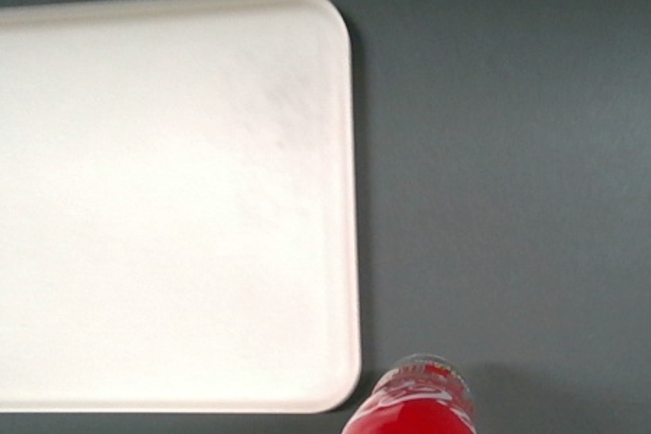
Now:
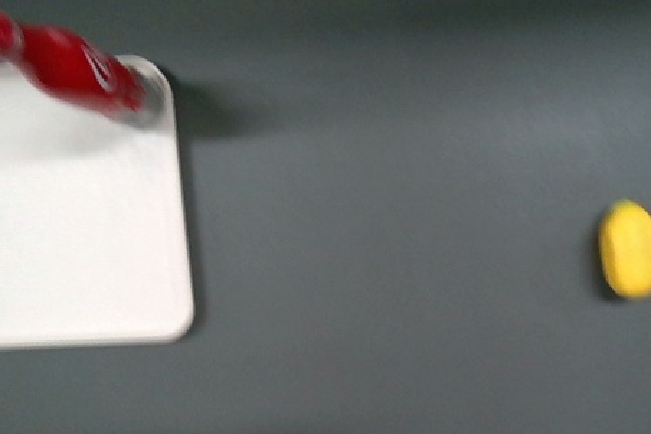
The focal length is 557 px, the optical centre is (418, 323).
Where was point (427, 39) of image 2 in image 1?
out of view
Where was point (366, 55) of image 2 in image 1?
out of view
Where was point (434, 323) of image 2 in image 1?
out of view
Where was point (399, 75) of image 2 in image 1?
out of view
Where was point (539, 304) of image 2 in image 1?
out of view
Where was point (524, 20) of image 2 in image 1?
out of view
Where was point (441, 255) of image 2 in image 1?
out of view
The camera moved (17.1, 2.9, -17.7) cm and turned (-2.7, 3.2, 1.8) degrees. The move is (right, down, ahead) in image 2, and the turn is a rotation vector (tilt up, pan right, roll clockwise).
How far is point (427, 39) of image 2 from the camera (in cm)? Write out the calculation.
Same point in image 1: out of view, so can't triangulate
Depth ≈ 51.4 cm
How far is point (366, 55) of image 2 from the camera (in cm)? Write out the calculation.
Same point in image 1: out of view, so can't triangulate
Depth ≈ 51.7 cm
